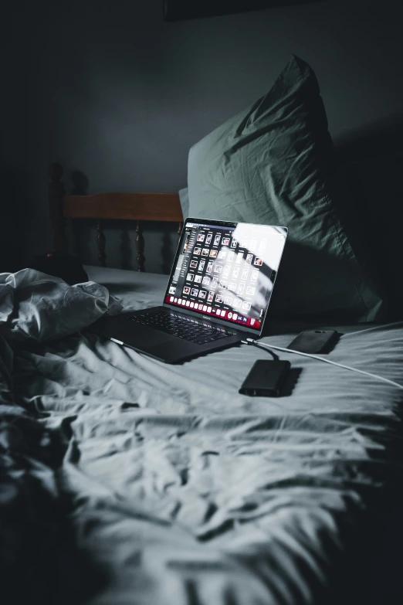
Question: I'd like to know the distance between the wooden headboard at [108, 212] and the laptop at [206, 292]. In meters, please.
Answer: about 0.90 m

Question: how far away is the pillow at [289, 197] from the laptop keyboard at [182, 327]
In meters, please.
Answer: about 0.41 m

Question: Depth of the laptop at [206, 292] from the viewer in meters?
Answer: about 1.65 m

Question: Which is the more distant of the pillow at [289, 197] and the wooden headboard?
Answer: the wooden headboard

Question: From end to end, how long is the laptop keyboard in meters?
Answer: about 0.24 m

